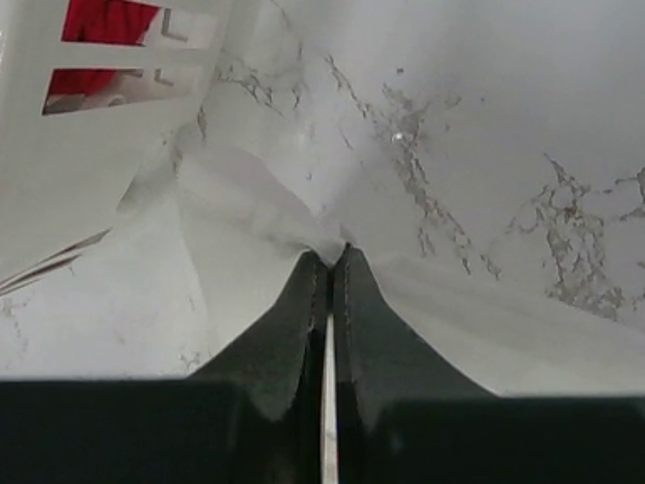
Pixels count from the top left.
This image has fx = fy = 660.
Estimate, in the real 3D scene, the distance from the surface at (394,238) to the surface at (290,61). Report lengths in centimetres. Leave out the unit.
9.1
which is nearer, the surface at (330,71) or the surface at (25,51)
surface at (25,51)
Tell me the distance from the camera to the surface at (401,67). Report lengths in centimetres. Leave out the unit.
27.0
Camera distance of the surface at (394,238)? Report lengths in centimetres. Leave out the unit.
28.9
